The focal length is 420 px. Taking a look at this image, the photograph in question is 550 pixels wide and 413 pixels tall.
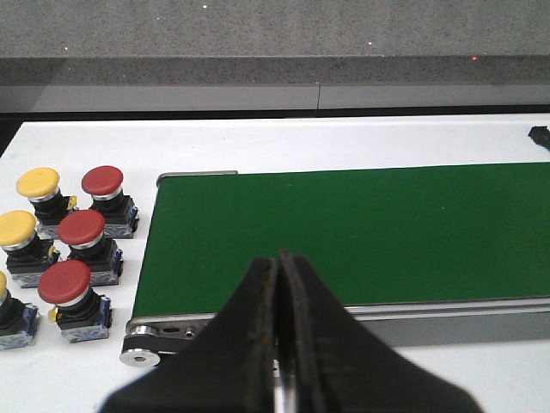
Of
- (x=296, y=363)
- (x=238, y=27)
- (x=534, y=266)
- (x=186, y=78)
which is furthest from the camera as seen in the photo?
(x=238, y=27)

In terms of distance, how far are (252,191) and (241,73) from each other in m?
0.211

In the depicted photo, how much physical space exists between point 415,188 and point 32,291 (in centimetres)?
37.8

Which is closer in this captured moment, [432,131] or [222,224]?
[222,224]

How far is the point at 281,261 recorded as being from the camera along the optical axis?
0.374 ft

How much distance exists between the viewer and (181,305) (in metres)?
0.318

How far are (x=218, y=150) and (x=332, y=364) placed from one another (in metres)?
0.498

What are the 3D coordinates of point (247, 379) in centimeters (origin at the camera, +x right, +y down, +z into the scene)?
(-0.4, 2.8, 6.3)

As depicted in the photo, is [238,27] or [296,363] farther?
[238,27]

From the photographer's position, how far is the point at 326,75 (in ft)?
1.810

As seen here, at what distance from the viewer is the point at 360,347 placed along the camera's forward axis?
7.3 centimetres

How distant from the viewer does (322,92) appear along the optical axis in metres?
0.578

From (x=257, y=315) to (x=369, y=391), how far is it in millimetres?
29

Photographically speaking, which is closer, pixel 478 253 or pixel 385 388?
pixel 385 388

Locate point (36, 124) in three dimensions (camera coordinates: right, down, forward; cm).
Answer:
(-33.2, -8.7, 59.0)

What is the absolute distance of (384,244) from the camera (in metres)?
0.358

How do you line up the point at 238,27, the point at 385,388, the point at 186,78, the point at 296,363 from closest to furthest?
the point at 385,388
the point at 296,363
the point at 186,78
the point at 238,27

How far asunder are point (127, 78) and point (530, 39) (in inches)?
21.05

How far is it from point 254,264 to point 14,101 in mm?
605

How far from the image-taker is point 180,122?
594 millimetres

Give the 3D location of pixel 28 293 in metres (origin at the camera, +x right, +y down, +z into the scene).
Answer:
(-0.234, 0.101, 0.402)

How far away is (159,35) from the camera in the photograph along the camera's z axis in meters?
0.570

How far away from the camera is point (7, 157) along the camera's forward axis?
1.771ft
